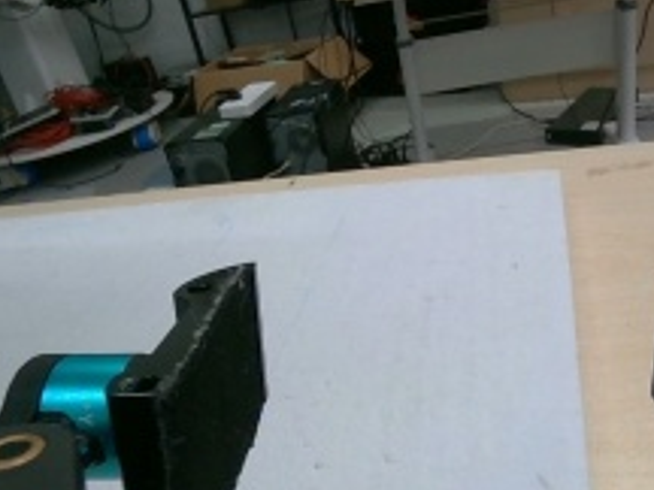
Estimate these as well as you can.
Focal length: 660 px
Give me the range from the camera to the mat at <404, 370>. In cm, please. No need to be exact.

26 centimeters.

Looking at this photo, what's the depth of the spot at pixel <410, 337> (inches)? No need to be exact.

11 inches.

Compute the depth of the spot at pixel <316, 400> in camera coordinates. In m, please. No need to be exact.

0.25 meters.

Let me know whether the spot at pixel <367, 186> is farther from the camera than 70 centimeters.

Nope.

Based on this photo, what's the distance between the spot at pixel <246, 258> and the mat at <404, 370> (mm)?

147 millimeters.

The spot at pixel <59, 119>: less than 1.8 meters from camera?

Nope.

